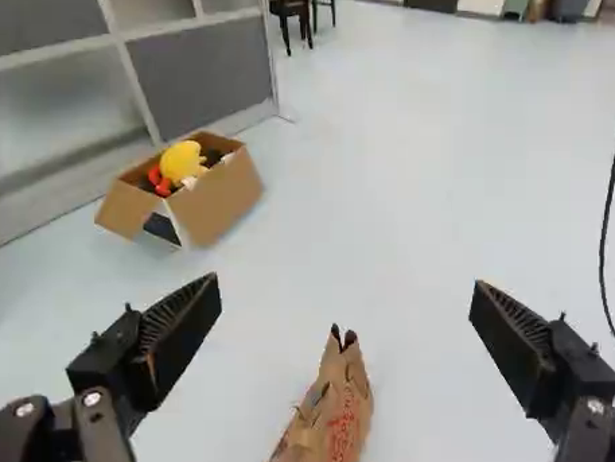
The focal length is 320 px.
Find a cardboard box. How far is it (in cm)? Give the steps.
Position in the image: (195, 214)
Edge pixels: (120, 233), (251, 162)
Size in the image = sqrt((251 - 120)**2 + (233 - 162)**2) = 149 px
Physical size ~ 58.2 cm
Depth = focal length * physical size / size in the image = 320 * 58.2 / 149 = 125.0 cm
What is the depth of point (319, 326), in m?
1.112
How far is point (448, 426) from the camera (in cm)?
87.8
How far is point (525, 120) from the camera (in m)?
2.391
